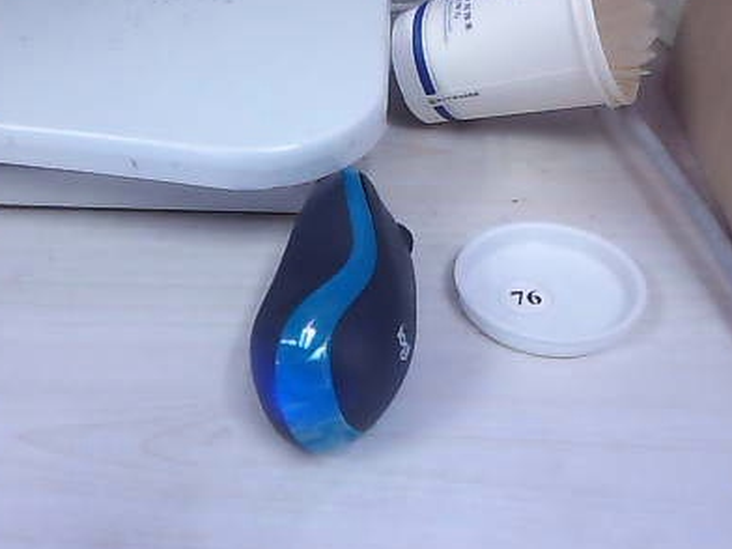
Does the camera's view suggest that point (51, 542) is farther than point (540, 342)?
No

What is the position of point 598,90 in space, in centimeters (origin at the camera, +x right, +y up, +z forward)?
(9.5, 7.5, 34.9)

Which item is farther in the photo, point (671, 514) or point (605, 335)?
point (605, 335)

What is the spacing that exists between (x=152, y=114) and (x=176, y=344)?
83mm

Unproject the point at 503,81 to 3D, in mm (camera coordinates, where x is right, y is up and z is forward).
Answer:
(58, 82, 359)

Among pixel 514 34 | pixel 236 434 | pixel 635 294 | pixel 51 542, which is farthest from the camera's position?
pixel 514 34

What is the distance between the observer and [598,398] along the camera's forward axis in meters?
0.284

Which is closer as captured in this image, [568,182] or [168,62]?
[168,62]

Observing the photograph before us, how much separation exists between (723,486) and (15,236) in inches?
10.78

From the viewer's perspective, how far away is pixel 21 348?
297mm

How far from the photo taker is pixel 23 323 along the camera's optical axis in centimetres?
30.6

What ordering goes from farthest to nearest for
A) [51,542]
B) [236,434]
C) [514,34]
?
[514,34], [236,434], [51,542]

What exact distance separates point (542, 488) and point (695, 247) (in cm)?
13.7

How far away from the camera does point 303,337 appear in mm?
237

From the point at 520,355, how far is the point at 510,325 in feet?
0.035

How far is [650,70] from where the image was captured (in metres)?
0.448

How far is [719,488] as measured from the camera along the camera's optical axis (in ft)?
0.853

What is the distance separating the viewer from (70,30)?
1.152ft

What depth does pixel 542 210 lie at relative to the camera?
360 millimetres

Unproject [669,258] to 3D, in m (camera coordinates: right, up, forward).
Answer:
(0.119, 0.006, 0.338)

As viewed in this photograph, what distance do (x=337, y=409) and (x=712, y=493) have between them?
0.115 metres

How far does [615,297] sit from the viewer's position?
0.317 metres

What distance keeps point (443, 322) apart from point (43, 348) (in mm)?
142
